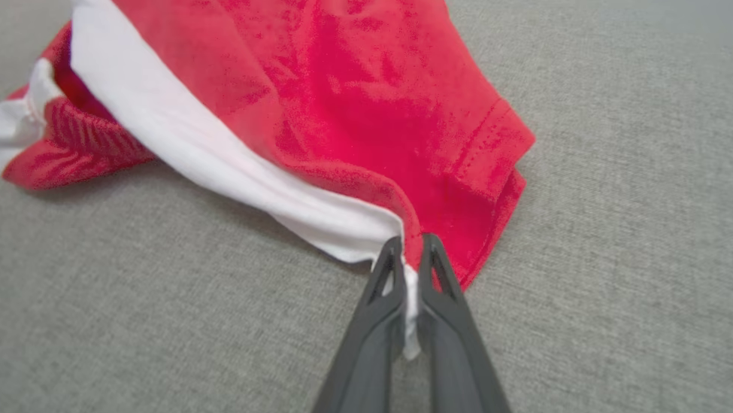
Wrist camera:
camera depth of the spot at pixel [480, 16] (m): 0.222
closest to lens, the spot at pixel [670, 282] or the spot at pixel [490, 1]: spot at pixel [670, 282]
front-most of the spot at pixel [604, 7], the spot at pixel [710, 184]: spot at pixel [710, 184]
distance to the spot at pixel [674, 96] minus distance to the spot at pixel [332, 137] (m): 0.025
